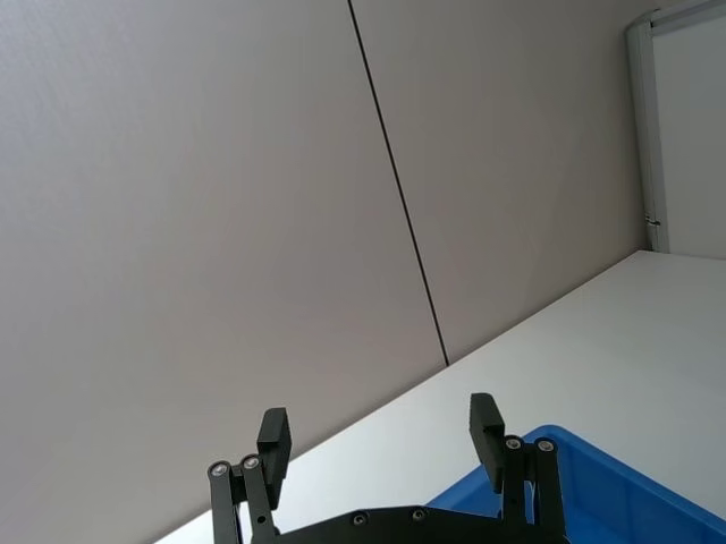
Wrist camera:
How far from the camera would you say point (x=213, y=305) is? 45.8 cm.
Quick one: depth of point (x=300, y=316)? 50.4 cm.
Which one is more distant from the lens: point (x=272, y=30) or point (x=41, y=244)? Point (x=272, y=30).
